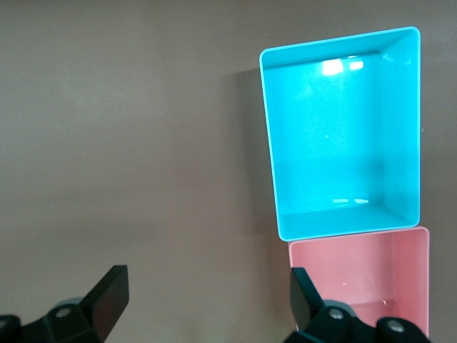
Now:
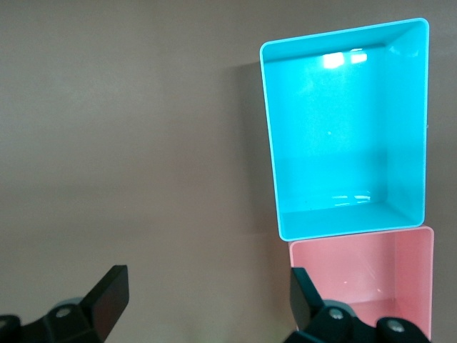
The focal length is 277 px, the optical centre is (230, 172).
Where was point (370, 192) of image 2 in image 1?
[368, 194]
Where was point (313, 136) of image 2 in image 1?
[311, 139]
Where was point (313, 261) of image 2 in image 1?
[312, 261]
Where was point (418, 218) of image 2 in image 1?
[413, 219]
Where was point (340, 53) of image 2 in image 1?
[338, 60]
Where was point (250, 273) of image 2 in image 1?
[250, 274]
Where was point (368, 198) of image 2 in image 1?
[367, 201]
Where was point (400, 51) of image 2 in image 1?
[394, 59]
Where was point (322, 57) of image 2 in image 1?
[320, 64]
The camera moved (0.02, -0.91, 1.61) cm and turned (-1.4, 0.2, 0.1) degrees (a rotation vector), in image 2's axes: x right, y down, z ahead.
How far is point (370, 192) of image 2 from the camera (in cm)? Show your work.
Same point in image 1: (368, 194)
Lens distortion: small
Without the rotation = (368, 194) rotated by (1.4, -0.2, -0.1) degrees = (367, 187)
Disparity in y = 187 - 192 = -5 px, too small to triangulate
Depth by eye ≈ 54.6 cm
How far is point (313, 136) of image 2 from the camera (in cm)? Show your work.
Same point in image 1: (311, 139)
Lens distortion: small
Without the rotation = (311, 139) rotated by (1.4, -0.2, -0.1) degrees = (310, 132)
Disparity in y = 132 - 136 = -4 px, too small to triangulate
Depth by eye ≈ 52.5 cm
